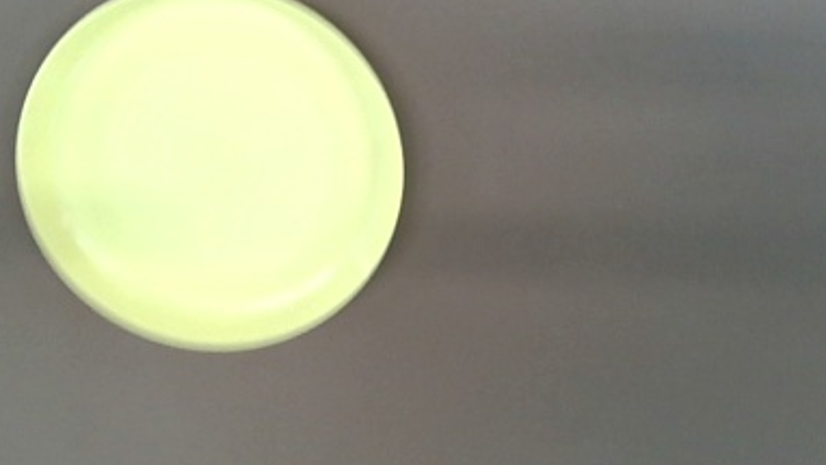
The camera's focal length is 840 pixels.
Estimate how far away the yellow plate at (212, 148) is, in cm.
40.4
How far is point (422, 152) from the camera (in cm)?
41.3
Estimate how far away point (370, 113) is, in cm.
39.9
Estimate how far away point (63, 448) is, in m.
0.475
